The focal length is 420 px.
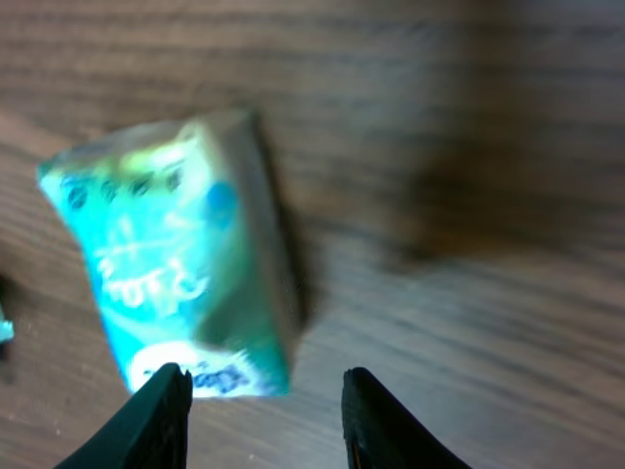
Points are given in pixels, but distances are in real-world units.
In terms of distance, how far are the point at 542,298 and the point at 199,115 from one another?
0.097m

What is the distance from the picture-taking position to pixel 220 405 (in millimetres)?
153

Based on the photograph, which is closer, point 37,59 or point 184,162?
point 184,162

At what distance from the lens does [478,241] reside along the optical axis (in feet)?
0.339

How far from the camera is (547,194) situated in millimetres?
96

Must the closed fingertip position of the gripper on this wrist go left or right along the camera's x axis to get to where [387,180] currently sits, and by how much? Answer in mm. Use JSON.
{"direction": "right", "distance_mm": 26}

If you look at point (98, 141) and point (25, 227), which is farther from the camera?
point (25, 227)

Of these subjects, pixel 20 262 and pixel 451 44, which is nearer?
pixel 451 44

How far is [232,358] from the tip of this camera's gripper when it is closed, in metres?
0.015

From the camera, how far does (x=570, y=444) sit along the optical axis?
118mm

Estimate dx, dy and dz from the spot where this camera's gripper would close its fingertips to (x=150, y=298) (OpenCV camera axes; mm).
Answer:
(-30, -19, 3)

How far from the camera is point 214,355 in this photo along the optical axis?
102mm

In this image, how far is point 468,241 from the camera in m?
0.104

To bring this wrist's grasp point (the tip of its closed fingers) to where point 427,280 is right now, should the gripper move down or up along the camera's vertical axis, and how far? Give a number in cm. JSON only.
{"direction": "up", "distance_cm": 2.3}

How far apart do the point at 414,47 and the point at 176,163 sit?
56mm

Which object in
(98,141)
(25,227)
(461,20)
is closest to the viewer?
(461,20)

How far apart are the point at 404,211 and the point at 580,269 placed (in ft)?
0.133

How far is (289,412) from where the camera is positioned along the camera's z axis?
144 millimetres

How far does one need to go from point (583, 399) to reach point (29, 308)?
19.4cm

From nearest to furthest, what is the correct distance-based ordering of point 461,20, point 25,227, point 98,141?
point 461,20 < point 98,141 < point 25,227

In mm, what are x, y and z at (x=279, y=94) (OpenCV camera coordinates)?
(-8, -34, 102)

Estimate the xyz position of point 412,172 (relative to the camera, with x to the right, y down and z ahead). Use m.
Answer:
(0.023, -0.015, 0.101)

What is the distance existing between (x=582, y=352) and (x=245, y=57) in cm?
10.8

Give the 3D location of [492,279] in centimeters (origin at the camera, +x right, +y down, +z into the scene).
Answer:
(4.3, 1.1, 10.6)

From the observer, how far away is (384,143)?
0.330 feet

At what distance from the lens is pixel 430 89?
93 millimetres

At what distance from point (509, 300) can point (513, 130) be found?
4.1 cm
